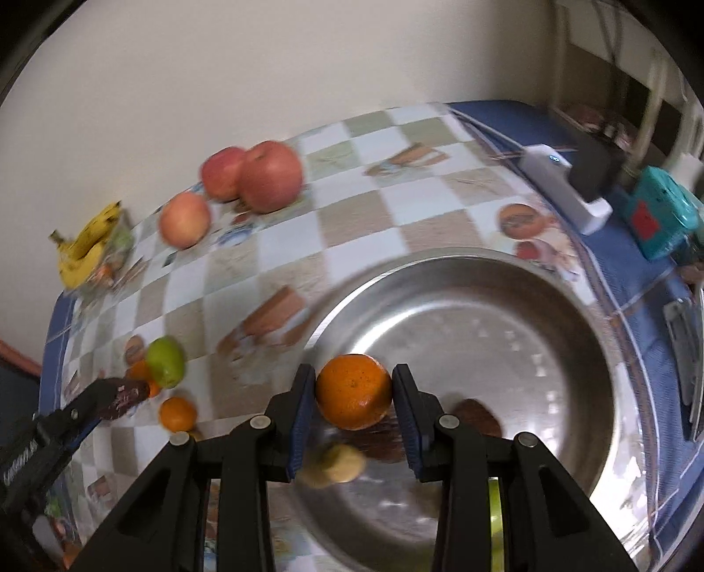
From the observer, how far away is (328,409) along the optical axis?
0.375 ft

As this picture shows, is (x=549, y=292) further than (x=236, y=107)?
No

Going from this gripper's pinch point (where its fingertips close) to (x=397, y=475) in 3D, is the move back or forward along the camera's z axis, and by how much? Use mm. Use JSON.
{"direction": "forward", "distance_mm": 23}

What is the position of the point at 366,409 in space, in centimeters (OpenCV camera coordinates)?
(0.7, 4.6, 11.0)

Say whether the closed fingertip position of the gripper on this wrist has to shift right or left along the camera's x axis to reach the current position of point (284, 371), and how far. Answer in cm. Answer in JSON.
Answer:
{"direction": "left", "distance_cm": 5.3}

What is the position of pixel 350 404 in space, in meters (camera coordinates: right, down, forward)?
(0.000, 0.043, 0.109)

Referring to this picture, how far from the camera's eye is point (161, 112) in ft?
0.81

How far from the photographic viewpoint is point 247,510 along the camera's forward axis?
0.04 meters

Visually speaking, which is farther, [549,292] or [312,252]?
[312,252]

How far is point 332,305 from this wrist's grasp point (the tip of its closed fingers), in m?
0.06

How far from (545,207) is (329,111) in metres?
0.32

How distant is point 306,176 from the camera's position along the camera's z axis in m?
0.31

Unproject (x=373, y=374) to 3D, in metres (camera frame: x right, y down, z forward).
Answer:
(0.010, 0.031, 0.115)

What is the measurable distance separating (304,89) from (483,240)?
32.0 cm

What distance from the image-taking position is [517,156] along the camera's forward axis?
253 mm

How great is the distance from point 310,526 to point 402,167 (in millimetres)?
339

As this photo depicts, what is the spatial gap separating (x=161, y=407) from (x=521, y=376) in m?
0.29

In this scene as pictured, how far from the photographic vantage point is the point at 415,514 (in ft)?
0.45

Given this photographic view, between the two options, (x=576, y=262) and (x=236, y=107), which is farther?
(x=236, y=107)

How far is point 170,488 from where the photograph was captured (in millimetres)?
44

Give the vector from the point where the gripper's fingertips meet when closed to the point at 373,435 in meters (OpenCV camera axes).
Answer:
(0.012, 0.040, 0.012)

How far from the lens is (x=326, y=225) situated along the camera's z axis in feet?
0.81

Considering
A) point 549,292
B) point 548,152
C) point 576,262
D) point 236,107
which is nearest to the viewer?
point 549,292

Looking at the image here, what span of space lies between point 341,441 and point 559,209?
11.84 inches

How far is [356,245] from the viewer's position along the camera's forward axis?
0.23 meters

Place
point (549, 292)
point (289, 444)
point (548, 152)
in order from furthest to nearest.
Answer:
1. point (548, 152)
2. point (549, 292)
3. point (289, 444)

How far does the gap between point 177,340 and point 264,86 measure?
34.8 centimetres
